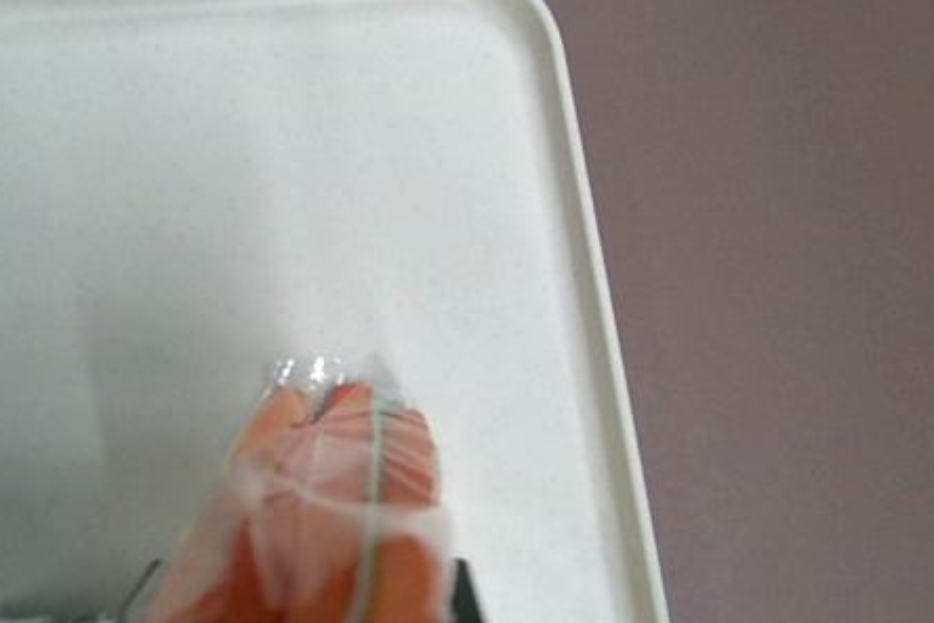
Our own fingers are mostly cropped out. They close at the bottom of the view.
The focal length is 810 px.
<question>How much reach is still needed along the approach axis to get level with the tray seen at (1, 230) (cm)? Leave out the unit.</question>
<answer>6.1</answer>
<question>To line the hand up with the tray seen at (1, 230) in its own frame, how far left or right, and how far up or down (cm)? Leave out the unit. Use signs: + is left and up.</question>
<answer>[+8.5, +6.8]</answer>
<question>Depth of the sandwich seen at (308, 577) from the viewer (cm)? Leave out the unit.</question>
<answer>11.4</answer>
